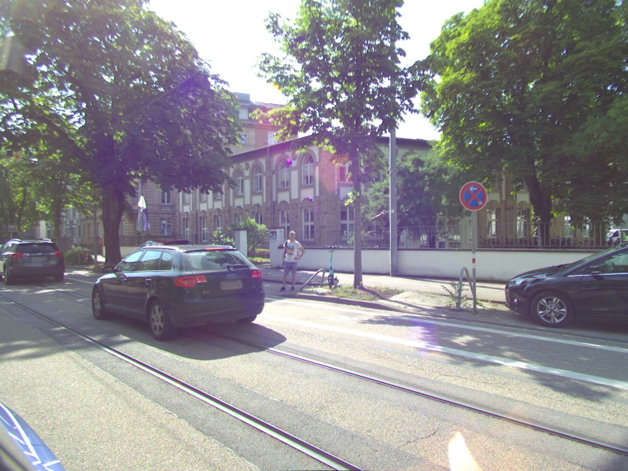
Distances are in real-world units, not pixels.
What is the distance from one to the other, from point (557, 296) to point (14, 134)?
30.4 meters

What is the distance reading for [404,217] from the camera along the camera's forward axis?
1785 centimetres

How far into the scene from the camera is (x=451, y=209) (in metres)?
18.9

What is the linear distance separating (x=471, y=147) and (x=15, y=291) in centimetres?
2156

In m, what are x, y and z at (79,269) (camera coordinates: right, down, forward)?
(-14.36, 2.02, 24.61)

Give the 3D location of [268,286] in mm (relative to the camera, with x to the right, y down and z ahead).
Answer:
(-717, 783, 6238)

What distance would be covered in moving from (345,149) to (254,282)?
5.44 m

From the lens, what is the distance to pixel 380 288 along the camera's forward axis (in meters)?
10.7

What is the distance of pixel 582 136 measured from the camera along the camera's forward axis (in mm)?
15103

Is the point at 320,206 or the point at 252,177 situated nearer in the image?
the point at 320,206

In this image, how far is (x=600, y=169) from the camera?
18282 mm

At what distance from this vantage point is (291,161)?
1076 inches

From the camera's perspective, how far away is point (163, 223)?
157 feet

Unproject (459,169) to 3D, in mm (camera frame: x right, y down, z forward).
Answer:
(7299, -3200, 19330)

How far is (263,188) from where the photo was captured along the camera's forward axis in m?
29.5

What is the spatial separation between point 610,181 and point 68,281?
77.3 feet

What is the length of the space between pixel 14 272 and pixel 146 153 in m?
8.86

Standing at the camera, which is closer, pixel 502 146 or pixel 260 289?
pixel 260 289

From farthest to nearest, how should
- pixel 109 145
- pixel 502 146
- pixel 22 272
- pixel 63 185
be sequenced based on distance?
1. pixel 63 185
2. pixel 109 145
3. pixel 502 146
4. pixel 22 272

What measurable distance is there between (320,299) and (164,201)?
48860mm

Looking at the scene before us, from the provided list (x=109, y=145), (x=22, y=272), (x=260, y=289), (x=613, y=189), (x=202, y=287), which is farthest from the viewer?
(x=109, y=145)

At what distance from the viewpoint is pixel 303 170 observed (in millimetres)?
26917

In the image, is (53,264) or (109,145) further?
(109,145)
